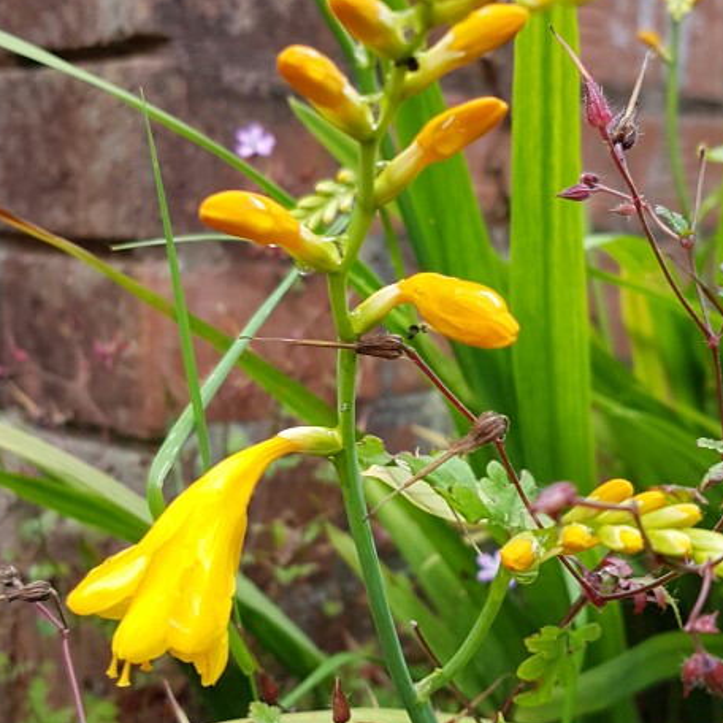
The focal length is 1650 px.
closer one (the surface at (433, 8), the surface at (707, 92)) ... surface at (433, 8)
distance from the surface at (433, 8) to the surface at (57, 384) (millimetres) ... 452
further back: the surface at (42, 650) or the unopened bud cluster near (628, 533) ... surface at (42, 650)
camera depth of the yellow flower bud near (268, 227) (millimetres) ... 351
